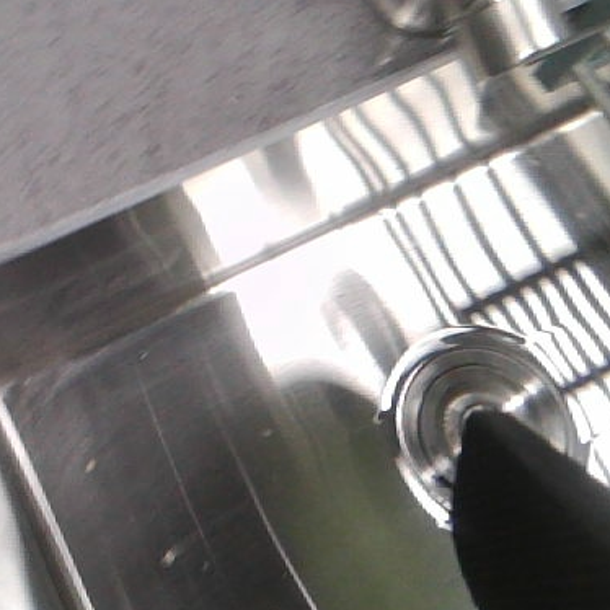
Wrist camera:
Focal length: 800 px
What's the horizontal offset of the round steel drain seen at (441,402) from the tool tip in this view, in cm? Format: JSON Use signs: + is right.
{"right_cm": 15.1}
